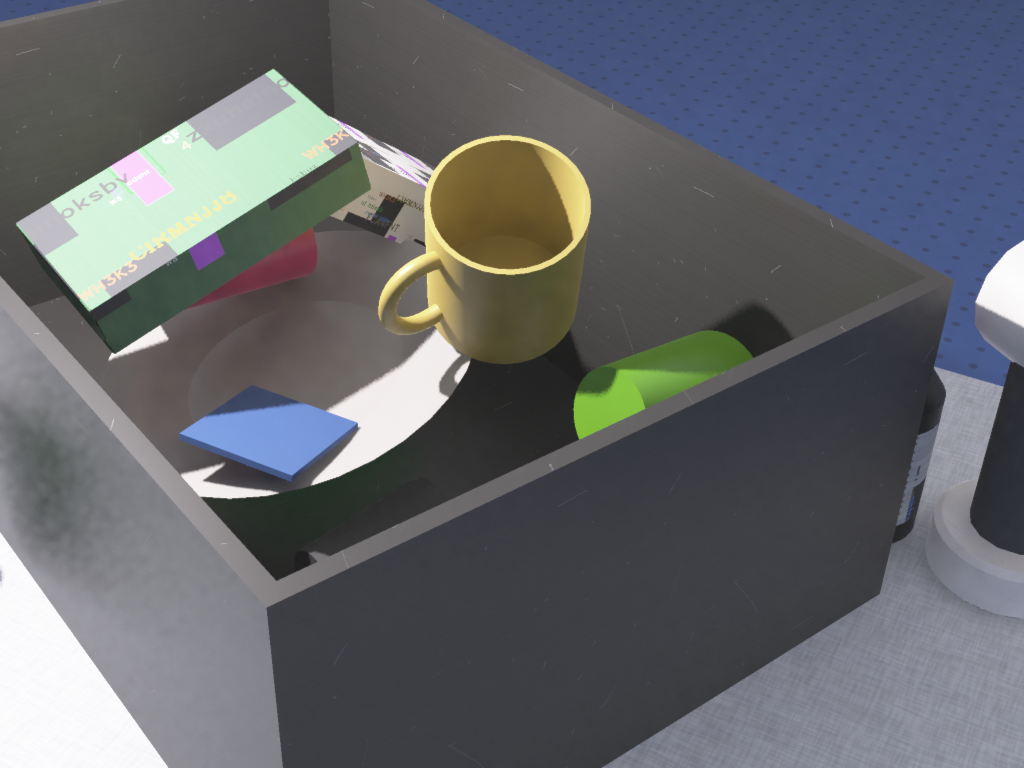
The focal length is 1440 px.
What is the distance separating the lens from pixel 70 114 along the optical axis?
1034 mm

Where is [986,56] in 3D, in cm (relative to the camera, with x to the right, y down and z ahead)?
(102.6, -70.8, 310.6)

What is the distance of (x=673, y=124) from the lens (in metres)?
2.79

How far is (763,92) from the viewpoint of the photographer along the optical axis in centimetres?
292.3

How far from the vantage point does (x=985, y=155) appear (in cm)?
271.3

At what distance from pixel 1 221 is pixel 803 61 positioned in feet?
7.61

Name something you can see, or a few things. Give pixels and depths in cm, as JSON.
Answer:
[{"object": "box", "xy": [195, 208], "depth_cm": 78.4}, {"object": "plate", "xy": [293, 358], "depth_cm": 87.8}]

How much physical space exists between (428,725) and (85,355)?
518 millimetres

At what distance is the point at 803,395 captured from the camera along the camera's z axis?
0.69 m

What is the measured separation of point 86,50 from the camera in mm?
1018

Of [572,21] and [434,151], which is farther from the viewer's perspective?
[572,21]

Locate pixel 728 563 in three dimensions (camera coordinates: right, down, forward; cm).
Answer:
(11.0, 9.1, 72.9)

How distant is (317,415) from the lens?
818mm

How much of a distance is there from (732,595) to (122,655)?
1.038 ft

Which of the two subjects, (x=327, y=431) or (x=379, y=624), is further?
(x=327, y=431)

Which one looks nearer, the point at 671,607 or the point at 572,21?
the point at 671,607

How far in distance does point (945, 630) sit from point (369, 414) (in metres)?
0.36

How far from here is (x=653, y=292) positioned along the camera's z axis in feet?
3.02
